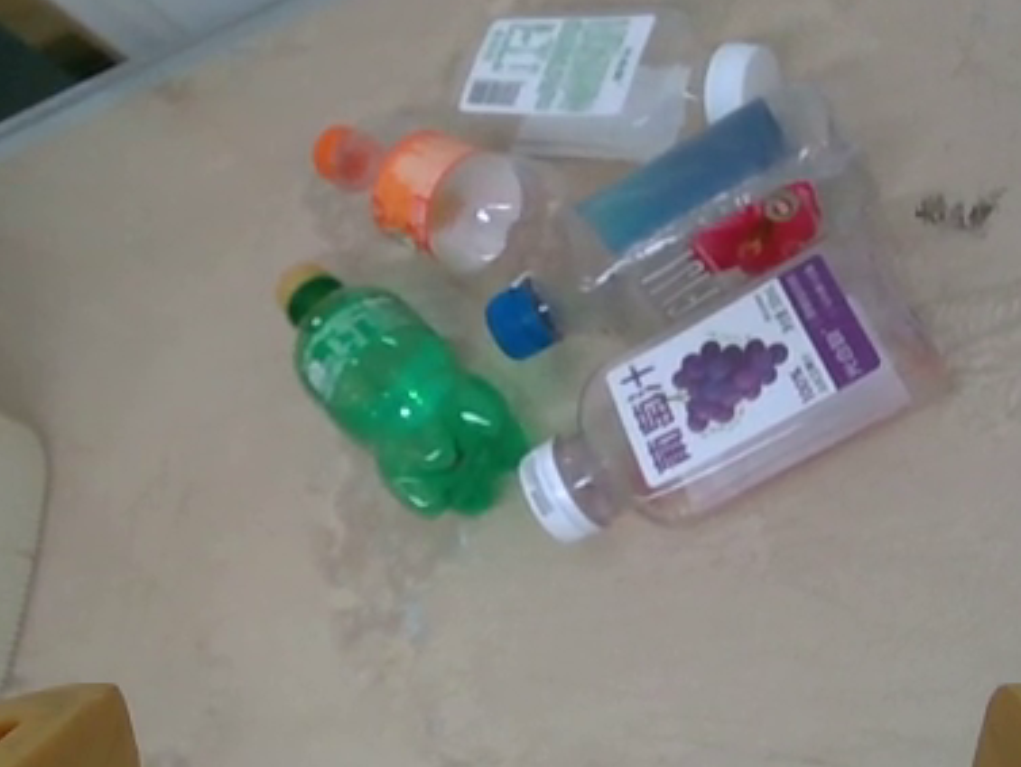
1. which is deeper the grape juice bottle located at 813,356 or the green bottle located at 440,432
The green bottle is the more distant one.
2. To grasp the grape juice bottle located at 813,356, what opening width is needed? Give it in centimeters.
I'd say 6.4 centimeters.
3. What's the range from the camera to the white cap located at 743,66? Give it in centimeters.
The white cap located at 743,66 sits about 43.8 centimeters away.
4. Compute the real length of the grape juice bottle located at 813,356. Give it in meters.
0.155 meters, roughly.
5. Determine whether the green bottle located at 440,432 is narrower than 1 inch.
No
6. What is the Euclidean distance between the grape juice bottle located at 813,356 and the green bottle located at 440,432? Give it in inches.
Close to 5.9 inches.
